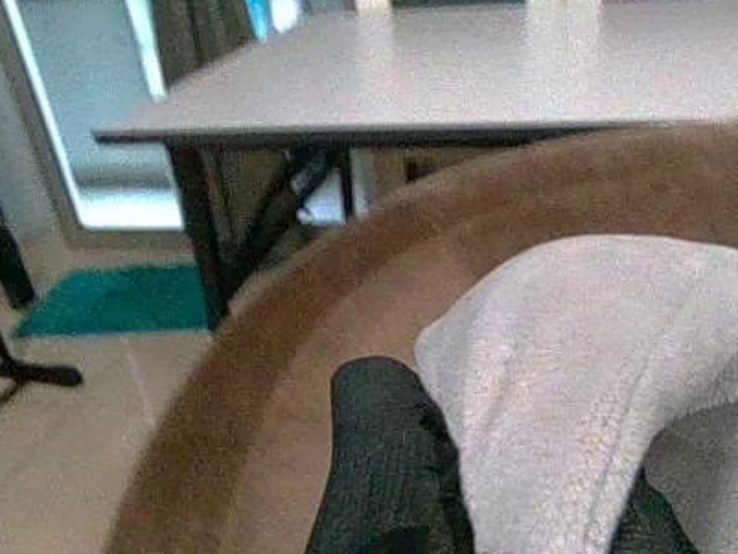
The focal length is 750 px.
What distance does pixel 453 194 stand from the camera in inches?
23.07

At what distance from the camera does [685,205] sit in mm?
547

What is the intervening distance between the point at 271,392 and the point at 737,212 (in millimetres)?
361

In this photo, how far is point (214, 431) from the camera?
456 millimetres

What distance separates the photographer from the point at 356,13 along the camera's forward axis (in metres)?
1.337

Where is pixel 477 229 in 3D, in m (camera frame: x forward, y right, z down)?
(0.554, 0.081, -0.036)

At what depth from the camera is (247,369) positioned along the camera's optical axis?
484 millimetres

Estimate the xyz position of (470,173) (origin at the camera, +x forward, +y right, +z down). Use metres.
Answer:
(0.603, 0.082, -0.083)

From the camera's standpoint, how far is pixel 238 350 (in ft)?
1.640

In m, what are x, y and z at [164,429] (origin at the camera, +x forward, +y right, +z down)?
(0.474, -0.128, 0.096)

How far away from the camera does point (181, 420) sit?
18.52 inches

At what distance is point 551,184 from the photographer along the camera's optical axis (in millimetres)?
574

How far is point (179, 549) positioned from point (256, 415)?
0.088 metres

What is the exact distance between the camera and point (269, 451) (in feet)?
1.468

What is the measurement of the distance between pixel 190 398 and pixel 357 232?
17.9cm
